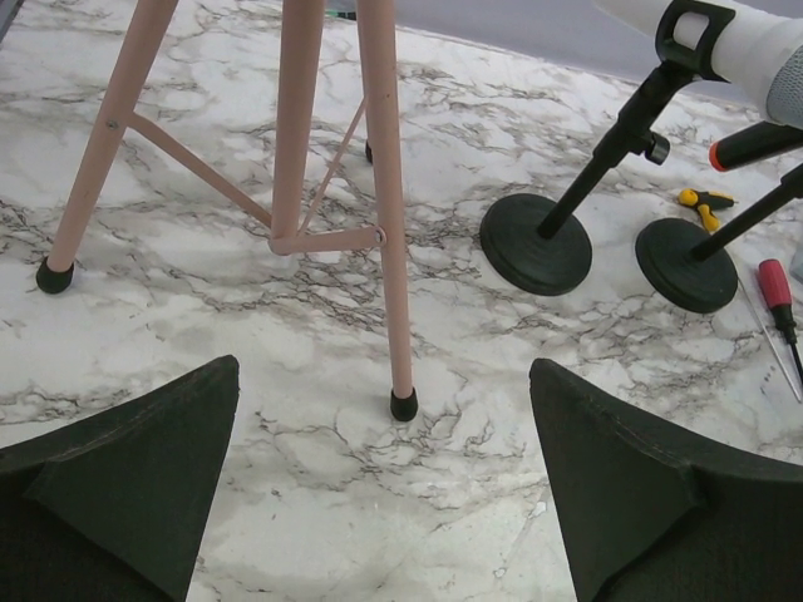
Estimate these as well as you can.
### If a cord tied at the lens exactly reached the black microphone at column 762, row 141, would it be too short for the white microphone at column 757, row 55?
No.

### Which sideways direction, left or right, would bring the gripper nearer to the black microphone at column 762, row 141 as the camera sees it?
Right.

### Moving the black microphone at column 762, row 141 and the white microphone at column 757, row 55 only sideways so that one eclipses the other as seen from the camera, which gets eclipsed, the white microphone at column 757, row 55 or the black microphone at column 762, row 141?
The black microphone.

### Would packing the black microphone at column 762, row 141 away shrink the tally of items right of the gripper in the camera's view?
Yes.

